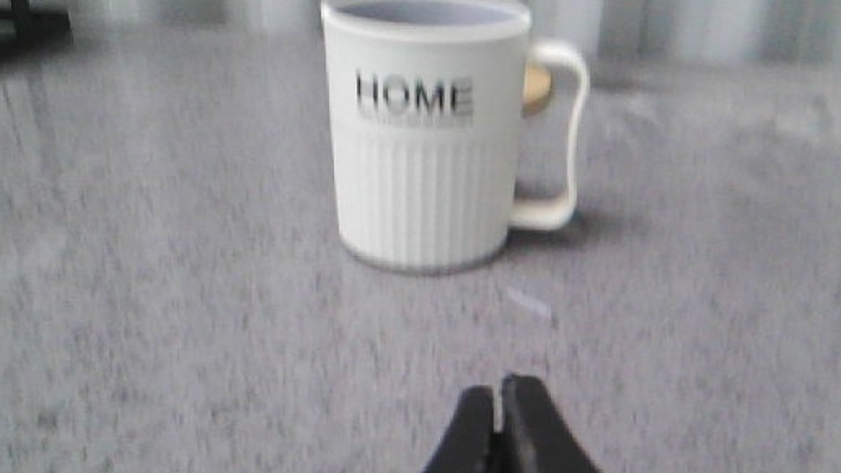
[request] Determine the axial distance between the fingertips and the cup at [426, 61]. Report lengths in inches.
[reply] 7.7
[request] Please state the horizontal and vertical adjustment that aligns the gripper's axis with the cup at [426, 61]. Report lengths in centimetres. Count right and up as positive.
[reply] (-2.7, 2.3)
